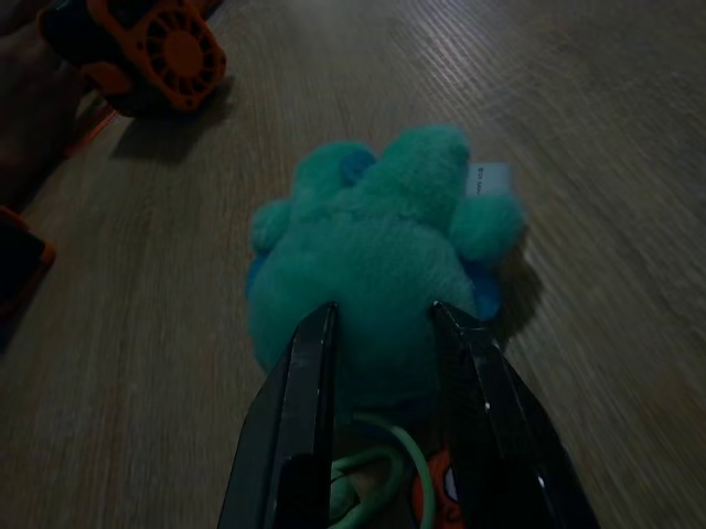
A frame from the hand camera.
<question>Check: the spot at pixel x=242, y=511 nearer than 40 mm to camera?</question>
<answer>no</answer>
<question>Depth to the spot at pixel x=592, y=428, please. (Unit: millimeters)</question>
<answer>124 mm</answer>
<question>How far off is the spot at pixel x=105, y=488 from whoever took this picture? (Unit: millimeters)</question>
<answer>182 mm</answer>
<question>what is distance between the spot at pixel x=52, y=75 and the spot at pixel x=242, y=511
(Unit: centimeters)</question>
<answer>44.3 cm</answer>
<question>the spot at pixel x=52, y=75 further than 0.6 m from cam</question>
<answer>no</answer>
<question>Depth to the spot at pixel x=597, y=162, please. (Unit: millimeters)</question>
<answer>170 mm</answer>
